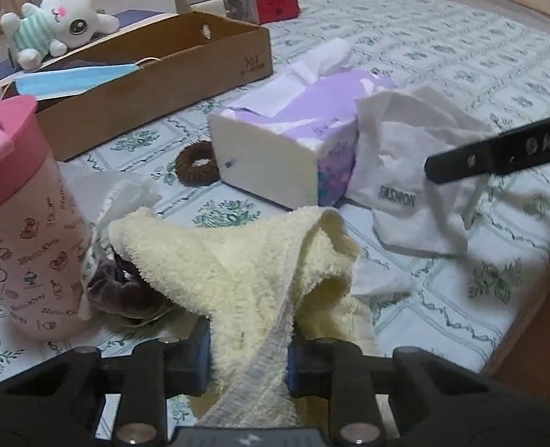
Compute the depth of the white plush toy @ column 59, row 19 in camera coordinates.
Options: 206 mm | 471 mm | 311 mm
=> 471 mm
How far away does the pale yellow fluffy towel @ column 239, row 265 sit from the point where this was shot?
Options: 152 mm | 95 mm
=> 152 mm
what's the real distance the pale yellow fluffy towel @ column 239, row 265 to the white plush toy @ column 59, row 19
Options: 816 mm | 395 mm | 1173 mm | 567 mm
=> 567 mm
